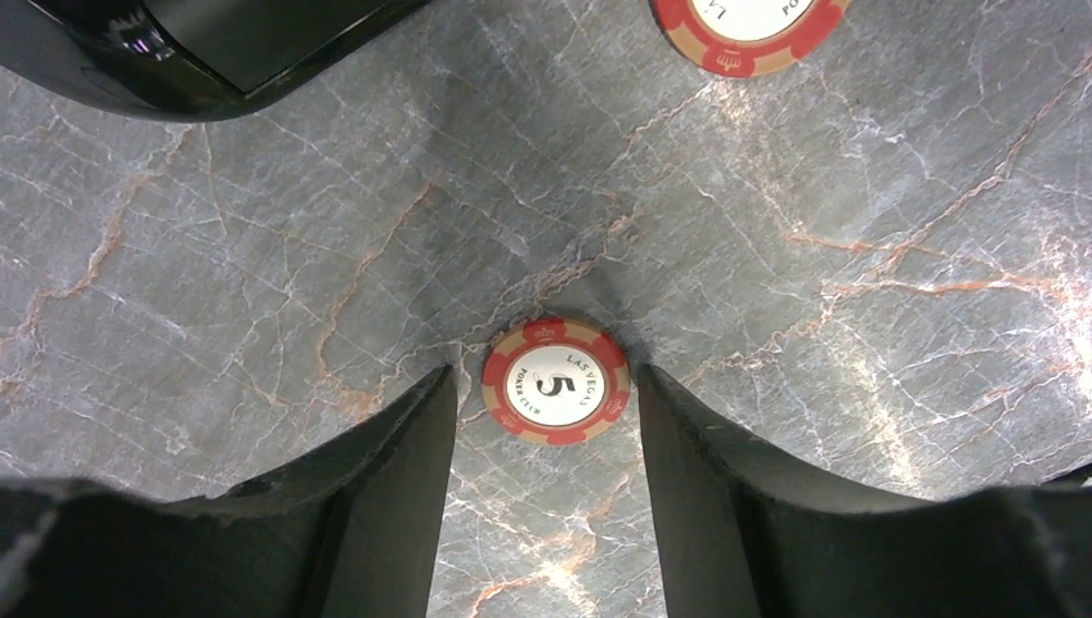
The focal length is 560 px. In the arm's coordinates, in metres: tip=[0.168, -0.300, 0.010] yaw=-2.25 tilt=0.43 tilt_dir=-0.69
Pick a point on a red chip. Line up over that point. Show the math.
Red chip: at (555, 376)
Where the gripper would land: (547, 380)
Offset right in the picture: about 0.002 m
Offset up in the picture: about 0.003 m
Picture right, in the arm's axes = (cos(yaw), sin(yaw)) = (cos(-2.25), sin(-2.25)) = (-0.628, -0.778)
Picture up, in the arm's axes = (-sin(yaw), cos(yaw)) = (0.778, -0.628)
Move = offset right * picture right + offset up * picture up = 0.002 * (-0.628, -0.778) + 0.003 * (0.778, -0.628) = (0.001, -0.003) m
New position = tip + move = (0.168, -0.300) + (0.001, -0.003) = (0.169, -0.303) m
Length of the move = sqrt(0.001^2 + (-0.003)^2) = 0.003 m
Lined up before moving (within 0.02 m)? 0.003 < 0.02, so yes
